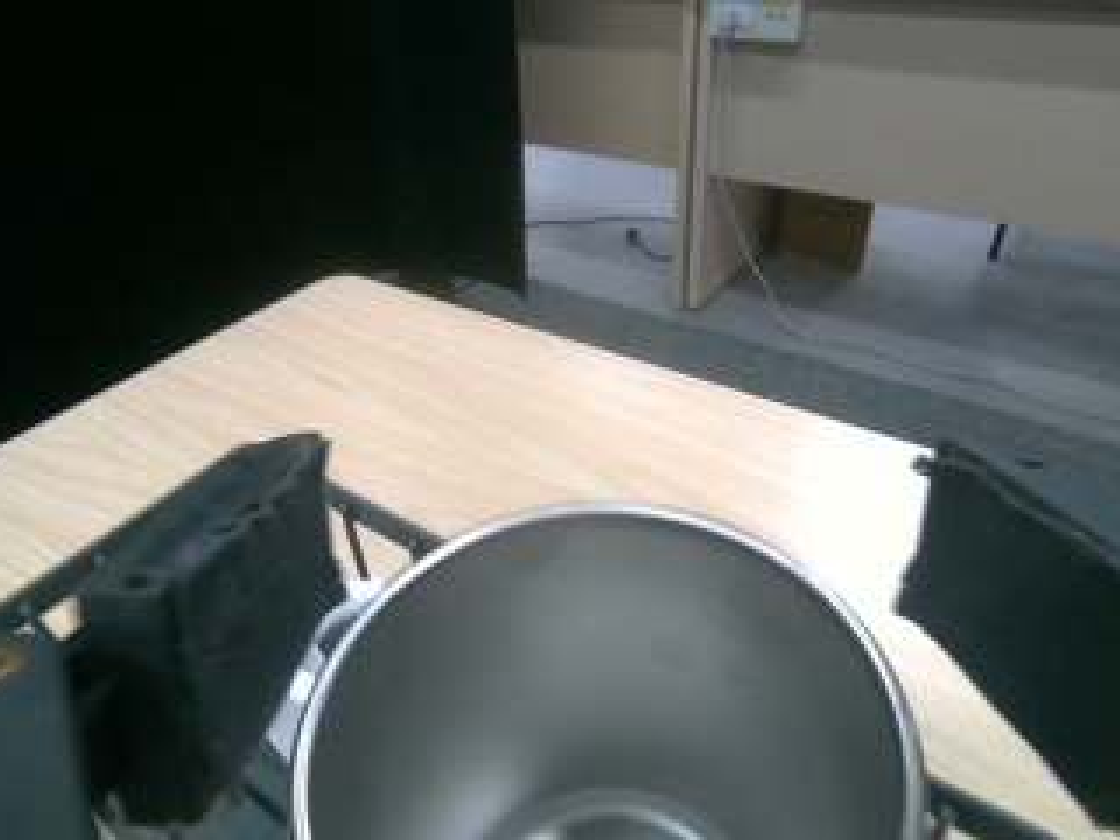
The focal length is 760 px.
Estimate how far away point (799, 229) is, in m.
1.878
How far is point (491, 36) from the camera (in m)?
1.289
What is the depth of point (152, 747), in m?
0.066
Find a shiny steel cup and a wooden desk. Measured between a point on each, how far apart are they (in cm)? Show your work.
Shiny steel cup: at (607, 701), depth: about 14.8 cm
Wooden desk: at (936, 120), depth: about 129.7 cm
Difference across the image: about 86.2 cm
Depth difference = 129.7 - 14.8 = 114.9 cm
Distance = sqrt(difference across the image^2 + depth difference^2) = sqrt(86.2^2 + 114.9^2) = 143.6 cm
